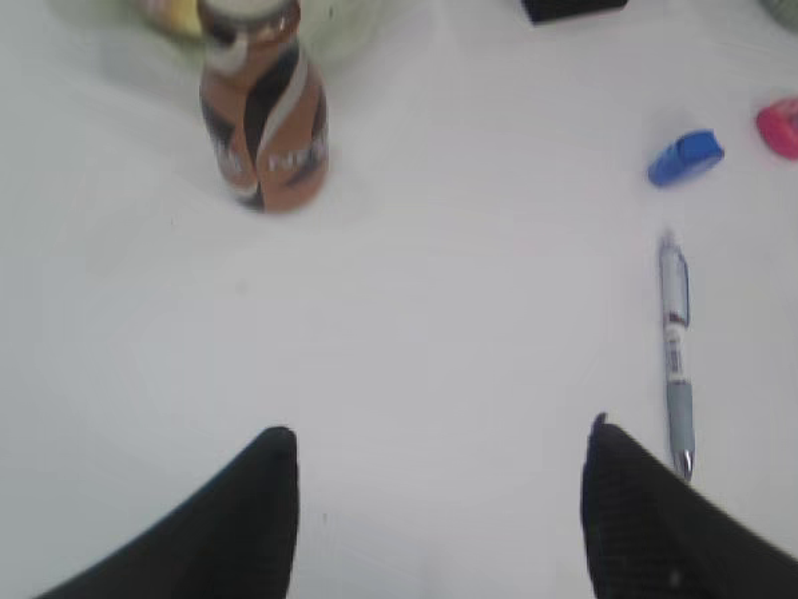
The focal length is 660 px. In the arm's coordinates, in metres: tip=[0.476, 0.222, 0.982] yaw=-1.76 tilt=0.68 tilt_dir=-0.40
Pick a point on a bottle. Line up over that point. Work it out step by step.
Bottle: pixel (262, 90)
Where the gripper would land: (359, 489)
Offset right in the picture ≈ -0.053 m
Offset up in the picture ≈ 0.158 m
Picture right, in the arm's axes = (cos(yaw), sin(yaw)) = (cos(-1.76), sin(-1.76)) = (-0.188, -0.982)
Picture up, in the arm's axes = (-sin(yaw), cos(yaw)) = (0.982, -0.188)
Move = offset right × picture right + offset up × picture up = -0.053 × (-0.188, -0.982) + 0.158 × (0.982, -0.188) = (0.165, 0.022) m
New position = tip + move = (0.476, 0.222) + (0.165, 0.022) = (0.641, 0.244) m
Distance to move = √(0.165² + 0.022²) = 0.166 m
Lined up before the move (within 0.02 m)? 0.166 ≥ 0.02, so no
